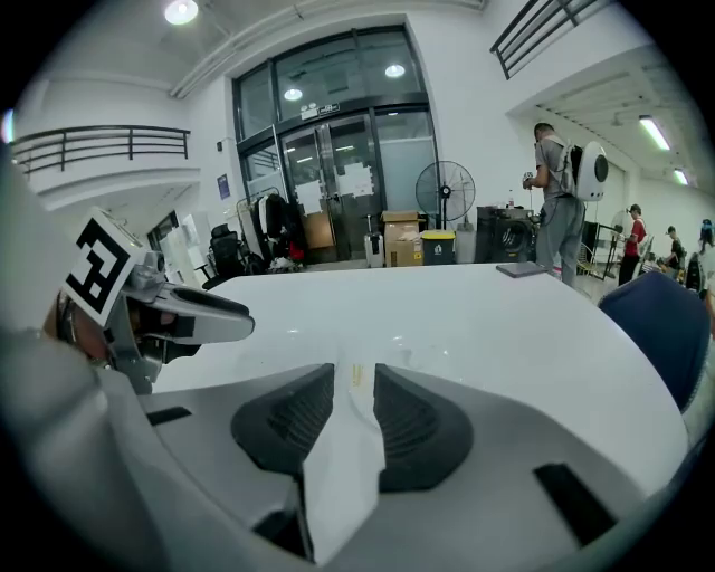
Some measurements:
Q1. depth check: the spot at x=272, y=333 vs the spot at x=369, y=156, which is farther
A1. The spot at x=369, y=156, I'd say.

Q2. depth check: the spot at x=348, y=255 vs the spot at x=483, y=155, which is farther
A2. The spot at x=348, y=255, I'd say.

Q3. depth check: the spot at x=372, y=291 vs the spot at x=478, y=200, which is farther
A3. The spot at x=478, y=200, I'd say.

Q4. Find the distance between the spot at x=261, y=142 and the camera. Answer in m.
A4. Roughly 2.32 metres.

Q5. Measure how far the spot at x=261, y=142 and the spot at x=483, y=155 are from each other. Answer in m.
A5. Roughly 3.69 metres.

